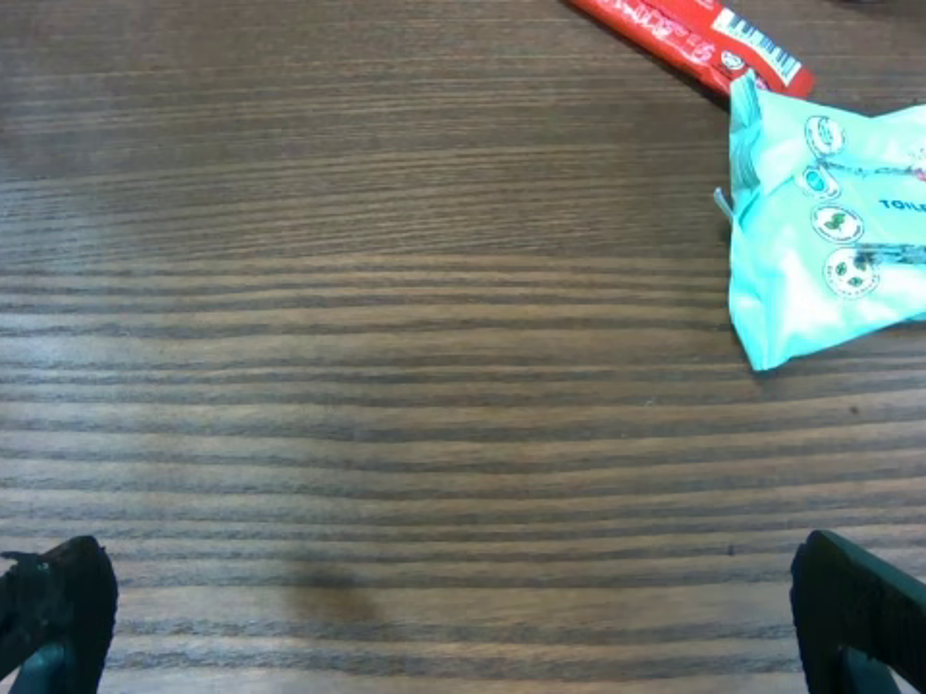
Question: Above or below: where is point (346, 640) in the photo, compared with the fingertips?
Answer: below

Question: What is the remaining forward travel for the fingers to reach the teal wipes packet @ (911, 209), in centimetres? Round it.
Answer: 10cm

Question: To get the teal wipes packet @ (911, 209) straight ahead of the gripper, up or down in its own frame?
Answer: up

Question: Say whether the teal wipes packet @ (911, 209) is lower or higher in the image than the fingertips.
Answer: higher

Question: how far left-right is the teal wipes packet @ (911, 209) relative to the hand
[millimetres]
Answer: 125mm to the right

